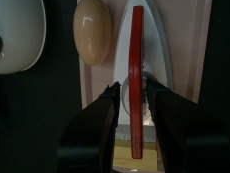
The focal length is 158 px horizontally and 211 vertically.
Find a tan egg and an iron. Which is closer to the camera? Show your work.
Tan egg: pixel (92, 30), depth ≈ 16.4 cm
Iron: pixel (137, 62), depth ≈ 12.3 cm
Comparison: 12.3 < 16.4
Closer: iron
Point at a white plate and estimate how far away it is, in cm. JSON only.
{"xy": [17, 12], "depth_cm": 17.2}
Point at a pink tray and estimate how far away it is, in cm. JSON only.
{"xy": [187, 2], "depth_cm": 17.3}
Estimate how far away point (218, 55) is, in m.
0.181
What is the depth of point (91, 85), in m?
0.218
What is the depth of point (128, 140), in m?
0.203
